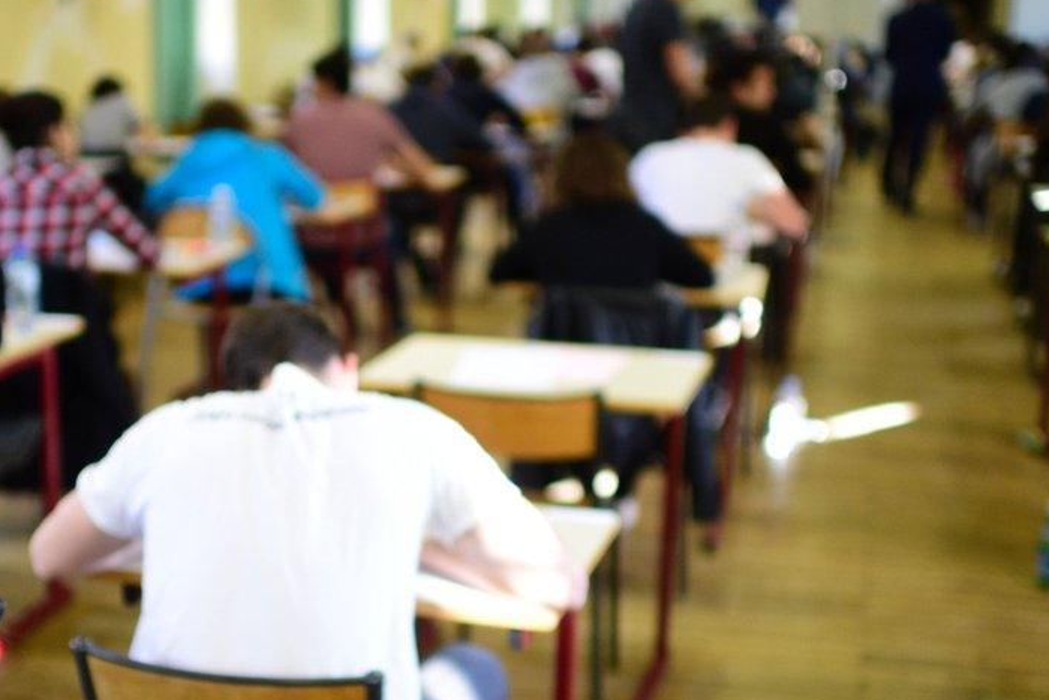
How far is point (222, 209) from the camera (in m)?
5.66
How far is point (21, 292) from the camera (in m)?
4.05
